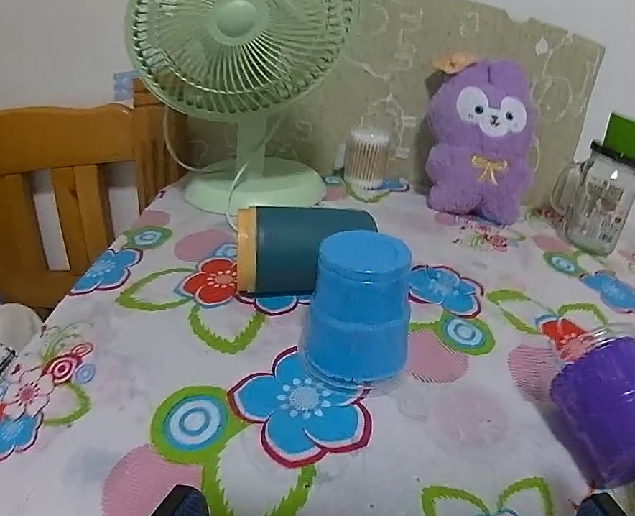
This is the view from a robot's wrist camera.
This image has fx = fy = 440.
- What depth would a depth sensor at the camera report for the dark teal cylinder located at column 306, row 250?
A: 17 cm
B: 33 cm
C: 64 cm
- B
- How far does the camera sit from the cotton-swab box located at column 368, row 157?
A: 117 cm
B: 29 cm
C: 58 cm
- C
- please estimate depth for the purple cup located at column 615, row 412
A: 5 cm
B: 10 cm
C: 19 cm
- C
- the purple plush located at column 482, row 142 further than 90 cm from cam
A: Yes
B: No
- B
- what depth is the blue cup located at column 358, row 315 at
A: 24 cm
B: 14 cm
- A
- For the green fan located at column 241, row 56 and the wooden chair located at column 26, row 185, whose distance to the camera is larger?
A: the wooden chair
B: the green fan
- A
